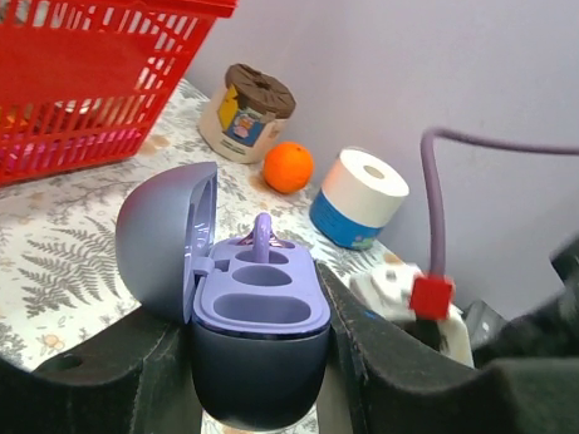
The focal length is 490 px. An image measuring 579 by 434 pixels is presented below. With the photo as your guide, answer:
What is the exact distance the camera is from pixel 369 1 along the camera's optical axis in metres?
0.757

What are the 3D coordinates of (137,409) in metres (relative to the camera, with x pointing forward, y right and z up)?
(0.064, -0.020, -0.025)

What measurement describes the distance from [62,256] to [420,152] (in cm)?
54.5

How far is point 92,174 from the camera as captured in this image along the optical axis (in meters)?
0.568

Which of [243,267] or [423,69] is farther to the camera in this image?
[423,69]

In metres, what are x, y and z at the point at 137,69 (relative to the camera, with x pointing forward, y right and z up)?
(0.496, -0.156, 0.151)

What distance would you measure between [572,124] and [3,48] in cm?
67.2

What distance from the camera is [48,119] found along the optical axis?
0.455 m

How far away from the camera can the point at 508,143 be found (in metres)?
0.711

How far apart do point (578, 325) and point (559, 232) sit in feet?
1.819

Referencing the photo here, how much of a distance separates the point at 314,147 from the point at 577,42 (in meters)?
0.406

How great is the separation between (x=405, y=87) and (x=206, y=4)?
1.249 feet

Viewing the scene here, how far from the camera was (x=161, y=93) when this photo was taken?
56.4 centimetres

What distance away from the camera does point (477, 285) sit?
79.0 centimetres

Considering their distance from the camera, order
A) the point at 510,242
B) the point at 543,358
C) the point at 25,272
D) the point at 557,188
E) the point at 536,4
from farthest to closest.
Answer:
the point at 510,242
the point at 557,188
the point at 536,4
the point at 25,272
the point at 543,358

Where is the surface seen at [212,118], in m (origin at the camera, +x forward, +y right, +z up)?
(0.746, -0.117, 0.150)

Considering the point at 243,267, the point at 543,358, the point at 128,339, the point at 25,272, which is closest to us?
the point at 128,339

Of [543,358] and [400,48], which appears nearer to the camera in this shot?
[543,358]

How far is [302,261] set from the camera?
0.123m

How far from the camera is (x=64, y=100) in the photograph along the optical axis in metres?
0.451

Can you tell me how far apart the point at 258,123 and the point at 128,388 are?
678 mm

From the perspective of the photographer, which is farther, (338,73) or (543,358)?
(338,73)

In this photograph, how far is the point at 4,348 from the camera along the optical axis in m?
0.364
